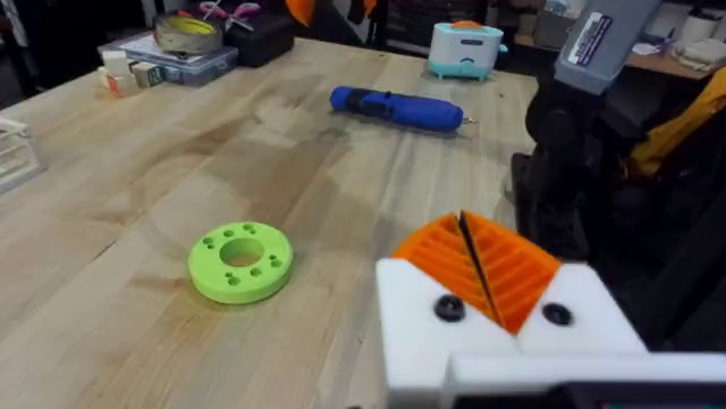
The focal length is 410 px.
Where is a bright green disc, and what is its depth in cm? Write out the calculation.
Pixel: (241, 256)
Edge pixels: (188, 263), (290, 263)
Apparent size = 290 - 188 = 102 px
True size ≈ 8.6 cm
Distance from the camera = focal length * true size / apparent size = 410 * 8.6 / 102 = 34.6 cm
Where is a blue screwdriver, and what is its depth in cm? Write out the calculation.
Pixel: (429, 114)
Edge pixels: (330, 97), (473, 121)
Apparent size = sqrt((473 - 330)^2 + (121 - 97)^2) = 145 px
True size ≈ 23.6 cm
Distance from the camera = focal length * true size / apparent size = 410 * 23.6 / 145 = 66.7 cm
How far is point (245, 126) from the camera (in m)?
0.59
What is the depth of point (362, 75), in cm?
80.5
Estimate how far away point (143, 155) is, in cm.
50.9
